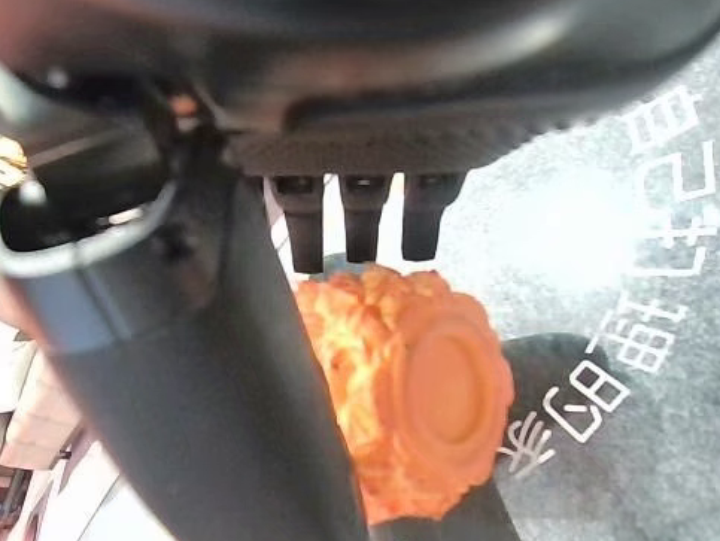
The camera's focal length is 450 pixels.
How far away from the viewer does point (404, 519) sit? Approximately 12.2 centimeters.
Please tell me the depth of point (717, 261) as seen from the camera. Somewhere near 15.0 centimeters.
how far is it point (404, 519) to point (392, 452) Around 2.6 centimeters, point to point.
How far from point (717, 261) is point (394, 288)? Estimated: 10.4 centimeters.
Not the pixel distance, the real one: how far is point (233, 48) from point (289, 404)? Close to 4.7 centimeters.
